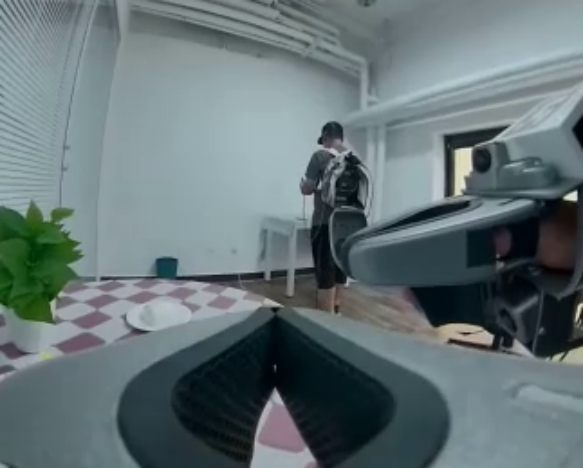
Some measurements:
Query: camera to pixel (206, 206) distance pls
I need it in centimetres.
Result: 277.9 centimetres
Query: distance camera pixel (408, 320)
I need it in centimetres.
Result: 233.8 centimetres
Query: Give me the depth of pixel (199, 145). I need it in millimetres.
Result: 2626 millimetres
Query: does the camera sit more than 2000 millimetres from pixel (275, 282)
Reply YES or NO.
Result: YES
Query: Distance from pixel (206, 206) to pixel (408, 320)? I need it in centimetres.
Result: 224.0 centimetres
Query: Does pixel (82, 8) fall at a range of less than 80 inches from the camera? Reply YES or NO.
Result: YES
